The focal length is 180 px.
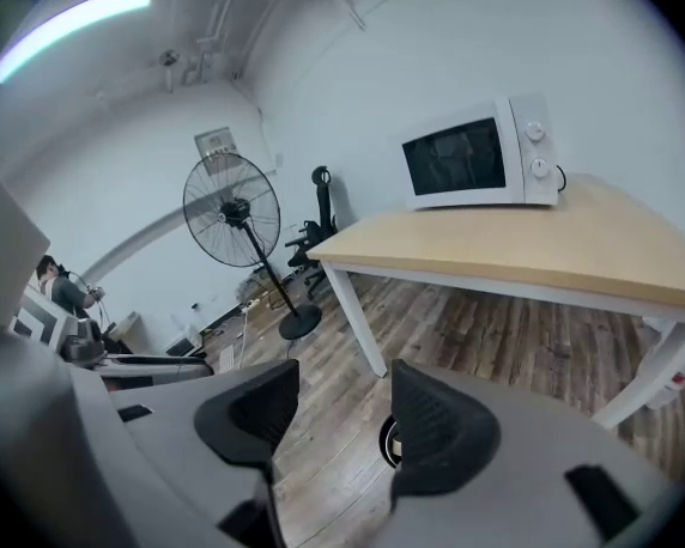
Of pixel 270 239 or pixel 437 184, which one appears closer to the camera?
pixel 437 184

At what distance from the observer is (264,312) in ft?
6.817

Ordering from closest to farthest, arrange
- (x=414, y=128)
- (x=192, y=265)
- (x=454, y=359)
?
(x=414, y=128)
(x=454, y=359)
(x=192, y=265)

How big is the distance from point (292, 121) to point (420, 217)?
2.128 m

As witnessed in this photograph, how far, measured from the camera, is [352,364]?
1.077 meters

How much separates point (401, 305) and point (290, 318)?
1046 millimetres

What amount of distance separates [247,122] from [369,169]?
1.980 meters

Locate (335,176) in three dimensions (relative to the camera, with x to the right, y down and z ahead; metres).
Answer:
(-0.069, -1.022, 1.776)

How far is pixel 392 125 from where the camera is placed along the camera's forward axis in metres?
1.127

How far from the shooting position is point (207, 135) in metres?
1.660

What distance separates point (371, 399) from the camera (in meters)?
0.840

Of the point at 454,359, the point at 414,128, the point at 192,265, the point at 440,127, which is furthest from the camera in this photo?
the point at 192,265

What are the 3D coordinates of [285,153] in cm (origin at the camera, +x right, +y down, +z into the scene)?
(-73.5, -155.3, 205.2)

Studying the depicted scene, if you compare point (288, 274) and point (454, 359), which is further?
point (288, 274)

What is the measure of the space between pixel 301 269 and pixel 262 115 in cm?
234.4

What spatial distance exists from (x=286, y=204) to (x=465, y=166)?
102.32 inches

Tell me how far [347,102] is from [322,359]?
6.778 ft

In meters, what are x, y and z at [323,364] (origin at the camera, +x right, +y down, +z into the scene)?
(-0.124, 0.606, 1.151)

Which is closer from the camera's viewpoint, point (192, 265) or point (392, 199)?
point (392, 199)

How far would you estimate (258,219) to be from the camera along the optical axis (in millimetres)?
1224

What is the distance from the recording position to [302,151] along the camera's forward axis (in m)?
1.865

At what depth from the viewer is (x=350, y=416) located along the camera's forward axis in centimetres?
78.9

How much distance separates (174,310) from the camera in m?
1.793
